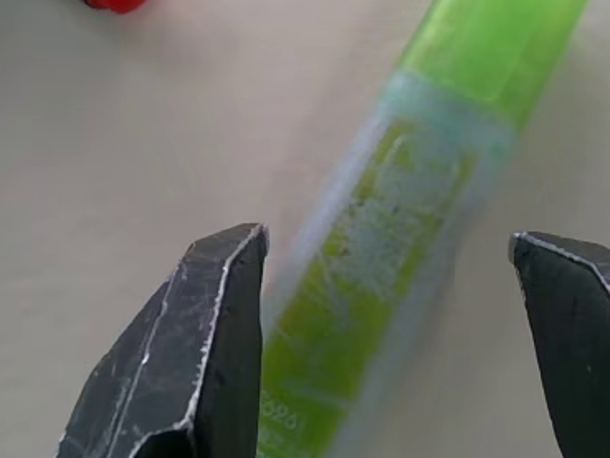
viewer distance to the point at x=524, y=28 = 11 cm.
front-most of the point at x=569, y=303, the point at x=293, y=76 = The point at x=569, y=303.
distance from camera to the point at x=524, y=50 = 11 cm.
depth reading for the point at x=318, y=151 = 13 cm.
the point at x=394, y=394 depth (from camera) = 12 cm.
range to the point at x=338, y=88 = 13 cm.
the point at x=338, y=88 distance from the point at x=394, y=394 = 6 cm.
